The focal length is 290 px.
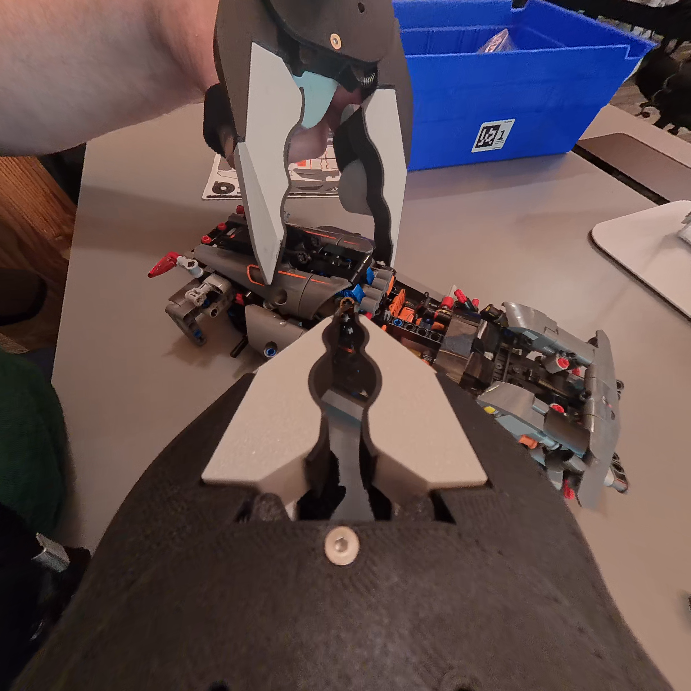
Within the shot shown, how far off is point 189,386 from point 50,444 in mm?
72

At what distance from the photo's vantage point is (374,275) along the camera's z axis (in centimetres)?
17.7

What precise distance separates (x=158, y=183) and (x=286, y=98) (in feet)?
0.847

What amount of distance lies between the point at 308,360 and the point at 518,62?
1.178 ft

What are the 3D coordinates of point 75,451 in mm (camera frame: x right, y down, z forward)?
(-157, 61, 169)

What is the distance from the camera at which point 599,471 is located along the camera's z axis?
0.143 metres

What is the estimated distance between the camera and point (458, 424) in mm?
77

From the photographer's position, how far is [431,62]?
0.822ft

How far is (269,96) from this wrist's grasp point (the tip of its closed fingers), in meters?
0.108

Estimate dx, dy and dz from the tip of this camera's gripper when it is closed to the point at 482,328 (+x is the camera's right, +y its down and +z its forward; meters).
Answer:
(0.081, 0.005, 0.020)

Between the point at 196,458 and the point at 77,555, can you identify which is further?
the point at 77,555

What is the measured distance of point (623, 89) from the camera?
2.381 m

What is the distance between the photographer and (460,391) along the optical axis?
0.289 ft

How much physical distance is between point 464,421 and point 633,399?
0.658ft

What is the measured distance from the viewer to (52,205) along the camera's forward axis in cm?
46.4

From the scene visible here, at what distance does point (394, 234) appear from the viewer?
18.3 cm

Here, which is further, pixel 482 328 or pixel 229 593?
pixel 482 328

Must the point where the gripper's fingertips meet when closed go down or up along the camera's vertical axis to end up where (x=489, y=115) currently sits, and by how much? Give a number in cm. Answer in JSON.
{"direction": "up", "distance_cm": 22.9}

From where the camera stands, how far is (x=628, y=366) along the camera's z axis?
20.8 centimetres

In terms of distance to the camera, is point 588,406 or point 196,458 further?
point 588,406

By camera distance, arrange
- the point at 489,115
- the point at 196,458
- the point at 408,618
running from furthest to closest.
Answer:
the point at 489,115 → the point at 196,458 → the point at 408,618

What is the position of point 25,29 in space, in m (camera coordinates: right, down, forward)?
(-0.196, -0.193, 0.177)

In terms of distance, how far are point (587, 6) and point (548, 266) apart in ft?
7.012

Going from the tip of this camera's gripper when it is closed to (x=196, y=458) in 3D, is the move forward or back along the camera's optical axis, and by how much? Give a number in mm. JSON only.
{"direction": "back", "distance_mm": 85}

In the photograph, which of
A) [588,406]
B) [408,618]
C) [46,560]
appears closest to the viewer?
[408,618]

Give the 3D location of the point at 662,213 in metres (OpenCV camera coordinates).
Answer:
(0.331, -0.138, 0.303)

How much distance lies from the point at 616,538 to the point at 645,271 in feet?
0.759
